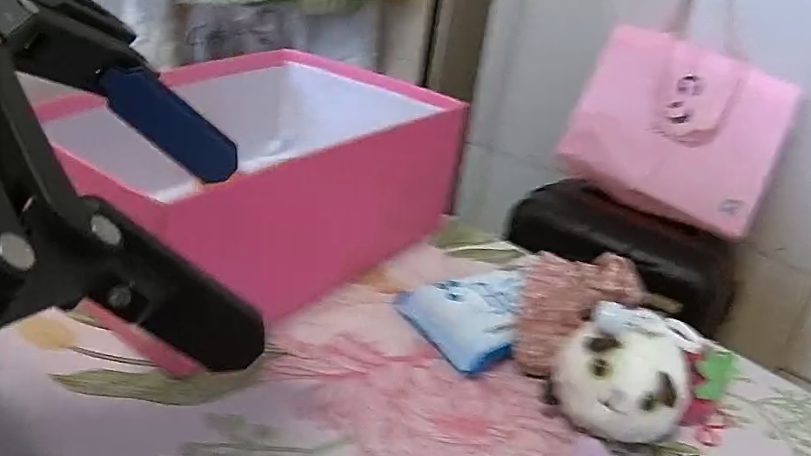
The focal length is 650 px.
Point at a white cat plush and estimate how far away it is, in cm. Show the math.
Position in the image: (618, 379)
Opposite edges: (559, 352), (690, 396)
Span in pixels = √((690 - 559)² + (396 - 352)²) = 138 px
Real span ≈ 7.7 cm
Distance = focal length · real span / span in pixels = 650 · 7.7 / 138 = 36.3 cm
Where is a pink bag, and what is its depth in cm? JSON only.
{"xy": [675, 128], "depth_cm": 91.2}
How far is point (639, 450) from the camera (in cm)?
36.3
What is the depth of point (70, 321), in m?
0.36
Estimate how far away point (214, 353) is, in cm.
13.8
